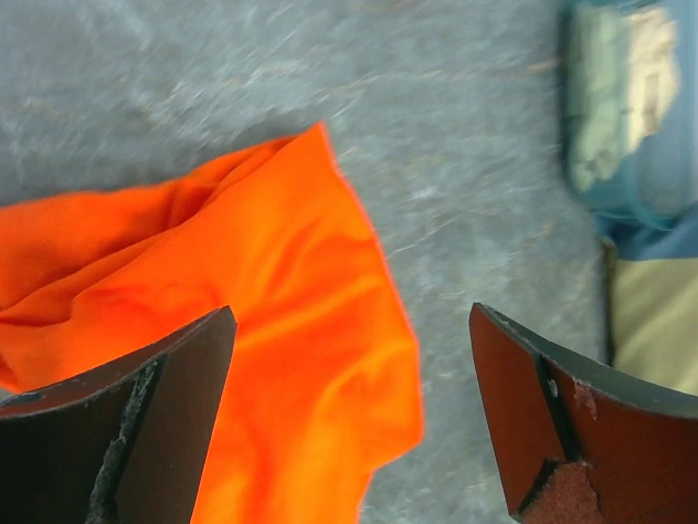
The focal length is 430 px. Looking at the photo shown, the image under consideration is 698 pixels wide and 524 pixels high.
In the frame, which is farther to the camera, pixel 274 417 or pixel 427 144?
pixel 427 144

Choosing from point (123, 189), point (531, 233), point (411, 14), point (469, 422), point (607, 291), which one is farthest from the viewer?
point (607, 291)

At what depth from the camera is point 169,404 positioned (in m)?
0.098

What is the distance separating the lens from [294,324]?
223 millimetres

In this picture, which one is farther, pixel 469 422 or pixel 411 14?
pixel 469 422

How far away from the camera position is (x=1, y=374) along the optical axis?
166 millimetres

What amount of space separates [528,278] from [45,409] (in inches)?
17.41

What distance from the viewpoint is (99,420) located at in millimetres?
72

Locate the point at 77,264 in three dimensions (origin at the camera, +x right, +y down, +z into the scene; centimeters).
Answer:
(-11.6, 0.1, 18.5)

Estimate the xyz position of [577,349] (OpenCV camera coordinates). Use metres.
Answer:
(0.279, 0.108, 0.522)

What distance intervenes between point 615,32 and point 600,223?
0.223 metres

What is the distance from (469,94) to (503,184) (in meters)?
0.091

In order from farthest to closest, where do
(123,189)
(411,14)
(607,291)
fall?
(607,291)
(411,14)
(123,189)

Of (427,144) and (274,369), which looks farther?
(427,144)

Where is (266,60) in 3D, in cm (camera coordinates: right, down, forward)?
(-4.8, -11.7, 25.1)

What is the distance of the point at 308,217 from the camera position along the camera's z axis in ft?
0.769

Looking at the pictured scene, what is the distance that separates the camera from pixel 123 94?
0.203 meters

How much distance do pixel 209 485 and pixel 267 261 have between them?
0.349 ft

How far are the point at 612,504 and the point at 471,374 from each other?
32.4 centimetres

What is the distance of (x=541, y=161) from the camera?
0.462 m

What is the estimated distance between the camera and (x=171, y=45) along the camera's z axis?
217 mm

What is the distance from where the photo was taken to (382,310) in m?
0.252

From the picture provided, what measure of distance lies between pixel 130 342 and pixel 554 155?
46.7 cm
